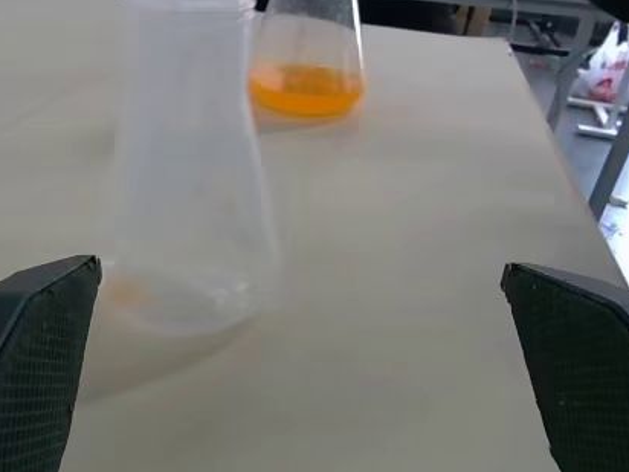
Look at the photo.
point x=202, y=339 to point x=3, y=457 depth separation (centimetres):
19.1
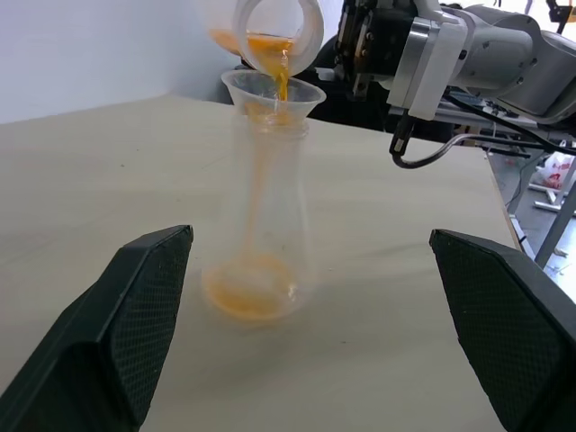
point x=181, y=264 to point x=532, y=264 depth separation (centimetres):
2.2
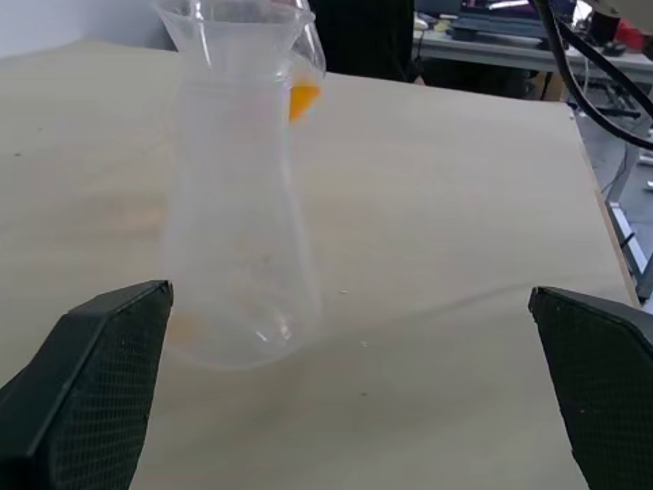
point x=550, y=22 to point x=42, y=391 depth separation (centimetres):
20.3
